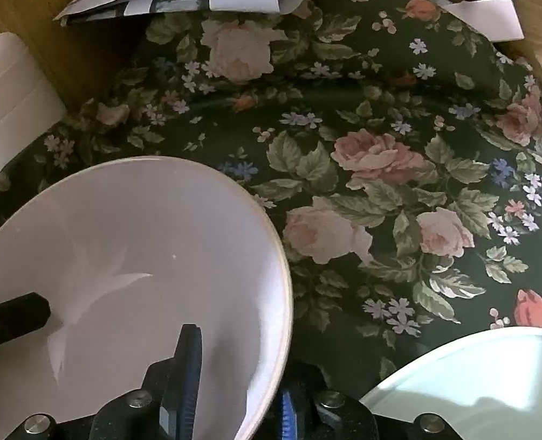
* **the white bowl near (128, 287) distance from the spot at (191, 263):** 3.9 centimetres
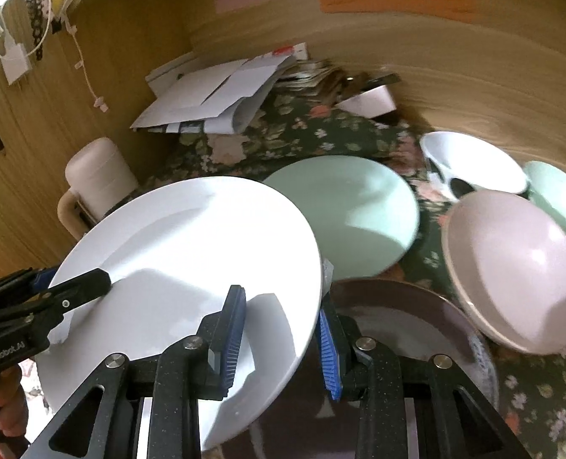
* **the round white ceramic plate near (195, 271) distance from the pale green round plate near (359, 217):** 18.3 centimetres
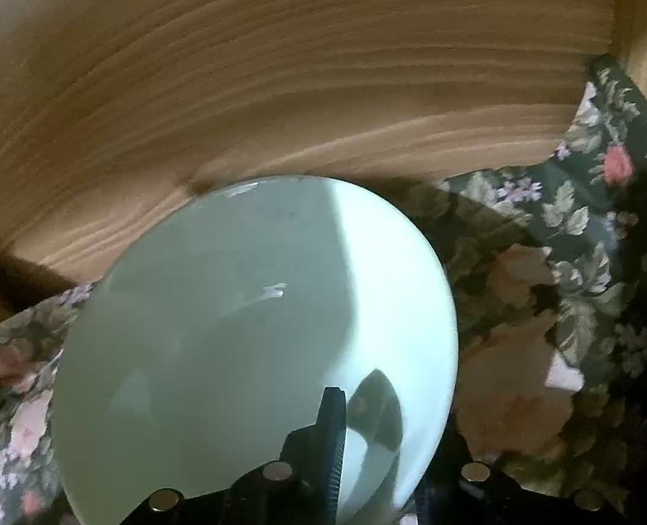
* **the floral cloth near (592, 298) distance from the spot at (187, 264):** 17.5 centimetres
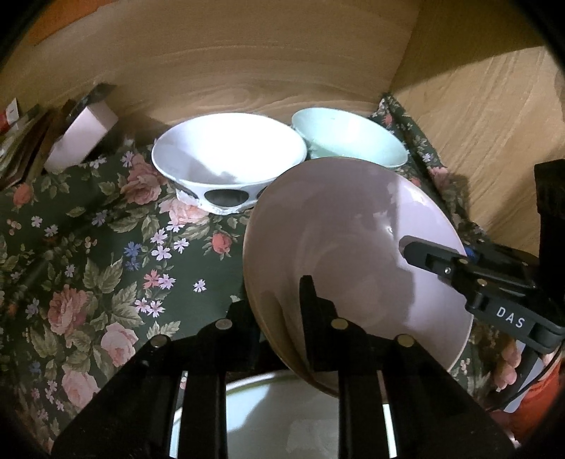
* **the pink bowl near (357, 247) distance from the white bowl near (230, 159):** 16.5 centimetres
